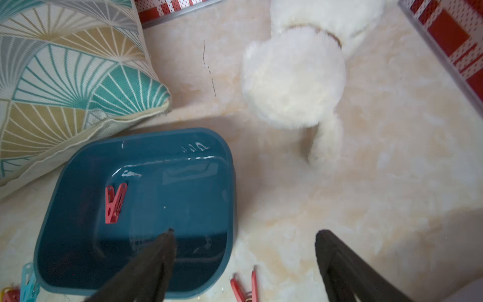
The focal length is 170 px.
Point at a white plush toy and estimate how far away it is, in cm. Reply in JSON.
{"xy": [294, 66], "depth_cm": 17.3}
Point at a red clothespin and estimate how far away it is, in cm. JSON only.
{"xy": [113, 200], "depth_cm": 26.9}
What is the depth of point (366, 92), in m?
0.257
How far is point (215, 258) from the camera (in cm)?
21.6
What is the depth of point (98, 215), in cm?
26.4
